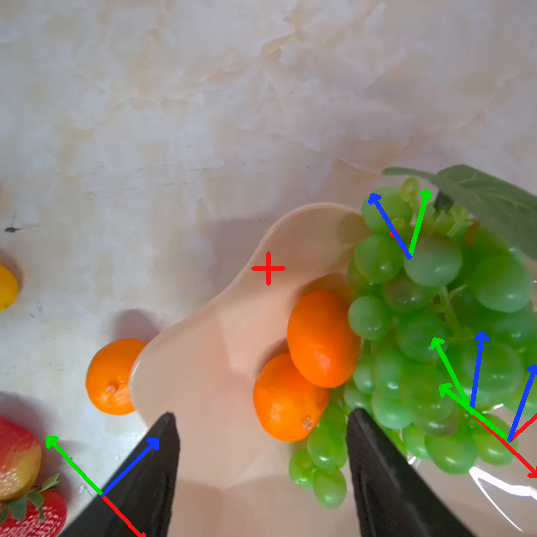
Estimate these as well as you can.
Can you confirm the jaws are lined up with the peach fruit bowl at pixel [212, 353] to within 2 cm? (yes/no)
no
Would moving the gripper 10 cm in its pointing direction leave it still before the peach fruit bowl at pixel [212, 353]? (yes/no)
no
